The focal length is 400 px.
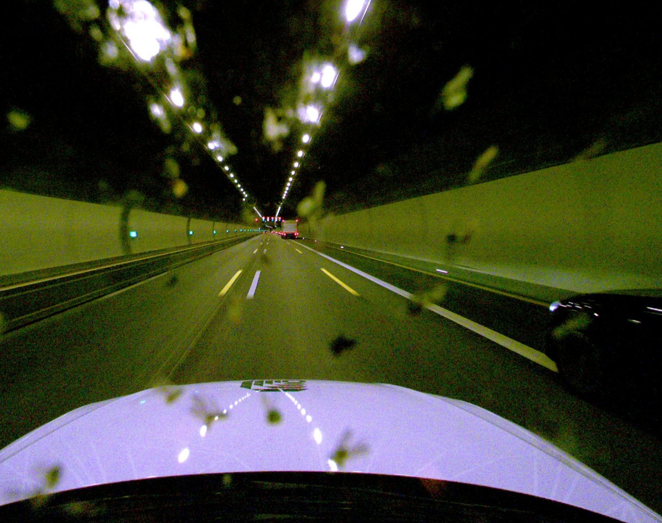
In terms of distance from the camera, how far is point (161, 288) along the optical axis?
10.2m

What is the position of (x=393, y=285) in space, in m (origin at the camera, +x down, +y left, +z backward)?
(0.62, -1.59, -11.29)

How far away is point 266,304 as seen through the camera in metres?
8.18

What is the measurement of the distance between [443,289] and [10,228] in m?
14.7

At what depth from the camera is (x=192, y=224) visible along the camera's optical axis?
4566 centimetres

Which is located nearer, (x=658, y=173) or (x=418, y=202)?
(x=658, y=173)

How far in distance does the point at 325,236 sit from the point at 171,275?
4008 cm

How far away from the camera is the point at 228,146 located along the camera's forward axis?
29.0 metres

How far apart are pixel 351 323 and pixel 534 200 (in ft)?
25.6

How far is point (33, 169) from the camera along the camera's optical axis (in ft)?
43.5

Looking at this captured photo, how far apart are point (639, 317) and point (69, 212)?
65.9 ft

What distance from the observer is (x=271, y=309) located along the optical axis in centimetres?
773

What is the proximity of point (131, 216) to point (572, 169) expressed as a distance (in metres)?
24.2

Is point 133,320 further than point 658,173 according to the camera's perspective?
No

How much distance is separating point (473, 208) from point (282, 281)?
7641 millimetres

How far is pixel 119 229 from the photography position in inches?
912

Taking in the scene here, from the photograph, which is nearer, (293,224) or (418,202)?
(418,202)

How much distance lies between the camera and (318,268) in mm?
16225

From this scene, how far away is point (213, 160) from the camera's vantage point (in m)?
31.5

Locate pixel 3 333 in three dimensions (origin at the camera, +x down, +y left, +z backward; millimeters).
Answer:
(1114, 4977, -5483)

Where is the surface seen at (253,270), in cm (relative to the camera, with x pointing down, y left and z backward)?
(34, 302, -1493)

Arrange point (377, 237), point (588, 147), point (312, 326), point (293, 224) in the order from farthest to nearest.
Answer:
1. point (293, 224)
2. point (377, 237)
3. point (588, 147)
4. point (312, 326)

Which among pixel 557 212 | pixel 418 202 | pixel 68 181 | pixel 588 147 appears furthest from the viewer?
pixel 418 202
